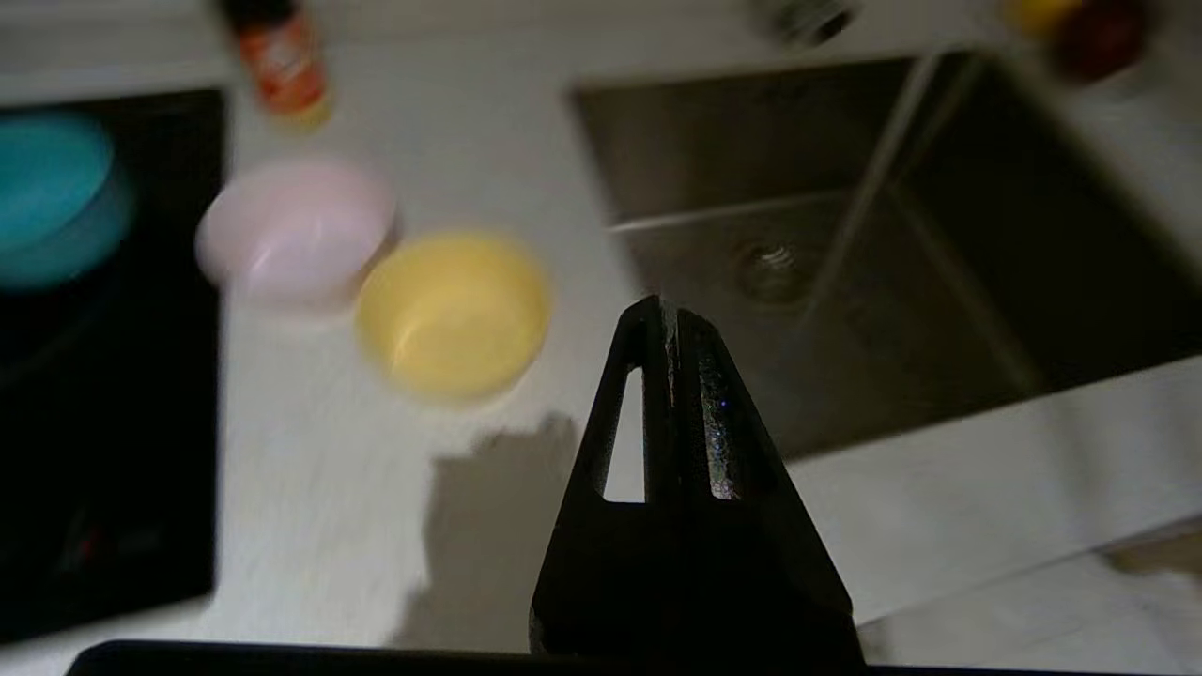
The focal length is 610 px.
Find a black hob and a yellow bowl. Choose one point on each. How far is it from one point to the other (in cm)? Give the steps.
Black hob: at (106, 339), depth ≈ 40.6 cm
Yellow bowl: at (453, 297), depth ≈ 44.5 cm
Offset across the image ≈ 22.7 cm
Depth offset = 44.5 - 40.6 = 3.9 cm
Distance = sqrt(offset across the image^2 + depth offset^2) = sqrt(22.7^2 + 3.9^2) = 23.0 cm
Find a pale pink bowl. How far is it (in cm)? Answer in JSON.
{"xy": [294, 236], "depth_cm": 46.7}
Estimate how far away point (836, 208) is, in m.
0.829
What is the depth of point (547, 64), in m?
0.600
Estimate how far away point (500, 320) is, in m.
0.438
